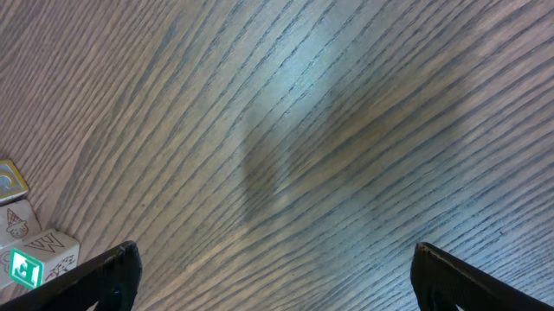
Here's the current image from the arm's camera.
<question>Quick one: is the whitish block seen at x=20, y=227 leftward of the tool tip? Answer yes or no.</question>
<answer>Yes</answer>
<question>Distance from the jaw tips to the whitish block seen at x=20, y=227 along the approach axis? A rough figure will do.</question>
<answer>Roughly 107 millimeters</answer>
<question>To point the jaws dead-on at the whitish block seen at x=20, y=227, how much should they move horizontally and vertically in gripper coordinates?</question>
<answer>Left by 206 millimeters, then down by 76 millimeters</answer>
